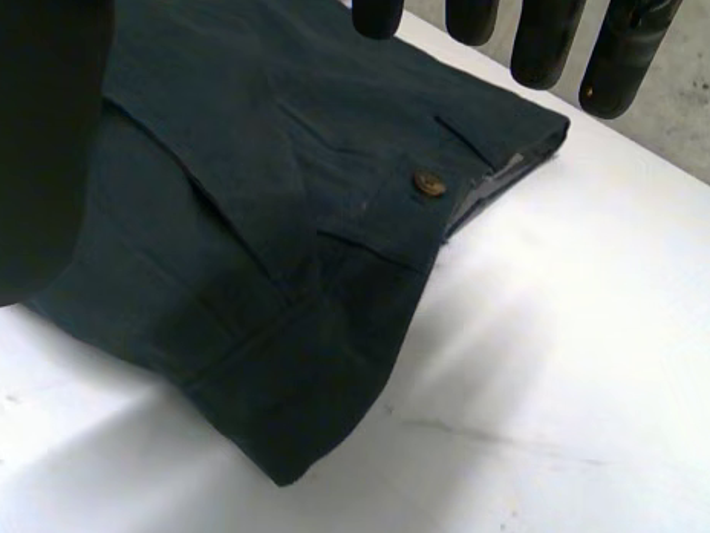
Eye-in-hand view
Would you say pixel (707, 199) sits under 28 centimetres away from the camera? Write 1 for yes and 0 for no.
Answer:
0
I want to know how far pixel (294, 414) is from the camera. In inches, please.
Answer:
About 6.9 inches.
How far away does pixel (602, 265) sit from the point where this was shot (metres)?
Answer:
About 0.352 metres.
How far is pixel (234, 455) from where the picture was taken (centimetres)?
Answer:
About 17.6 centimetres.
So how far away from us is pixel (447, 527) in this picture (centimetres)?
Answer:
About 18.2 centimetres.
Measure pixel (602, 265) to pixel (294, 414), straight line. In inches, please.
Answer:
About 9.6 inches.
